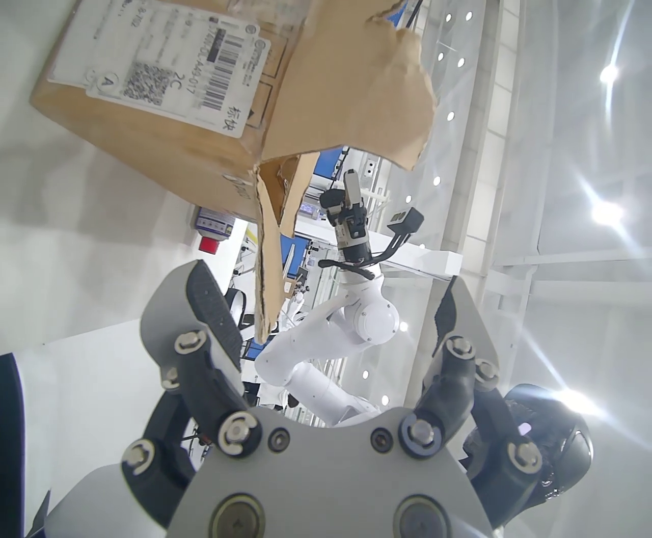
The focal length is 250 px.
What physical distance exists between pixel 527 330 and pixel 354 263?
17.877 ft

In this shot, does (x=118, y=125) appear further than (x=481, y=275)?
No

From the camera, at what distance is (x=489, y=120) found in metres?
5.024

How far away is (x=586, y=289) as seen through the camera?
352.0 cm

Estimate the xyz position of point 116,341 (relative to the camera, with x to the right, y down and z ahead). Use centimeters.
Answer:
(-29.7, 10.0, 31.9)

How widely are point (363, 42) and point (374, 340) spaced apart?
0.381m

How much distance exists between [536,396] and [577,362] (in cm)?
462.8

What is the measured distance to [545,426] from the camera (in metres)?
0.402

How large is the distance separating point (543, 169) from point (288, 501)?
6.106 m

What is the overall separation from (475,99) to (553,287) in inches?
178.07

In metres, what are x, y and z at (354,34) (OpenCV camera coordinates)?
(0.011, -0.125, 0.123)

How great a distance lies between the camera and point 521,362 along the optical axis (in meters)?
4.355

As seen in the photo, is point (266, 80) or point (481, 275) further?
point (481, 275)

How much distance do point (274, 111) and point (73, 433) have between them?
0.427m

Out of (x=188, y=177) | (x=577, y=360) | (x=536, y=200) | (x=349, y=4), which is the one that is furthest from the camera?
(x=536, y=200)

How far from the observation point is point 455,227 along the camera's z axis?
571.8cm

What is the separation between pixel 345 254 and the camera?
417mm

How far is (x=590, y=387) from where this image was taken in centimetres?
321.0

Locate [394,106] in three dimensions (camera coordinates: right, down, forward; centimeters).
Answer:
(2.7, -7.4, 10.8)

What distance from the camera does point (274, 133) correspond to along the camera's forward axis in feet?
0.503

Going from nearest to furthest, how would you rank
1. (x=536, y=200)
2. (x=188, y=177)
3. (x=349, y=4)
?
(x=349, y=4) < (x=188, y=177) < (x=536, y=200)

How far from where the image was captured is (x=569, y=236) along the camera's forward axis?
386.7 cm

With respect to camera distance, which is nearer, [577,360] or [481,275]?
[577,360]
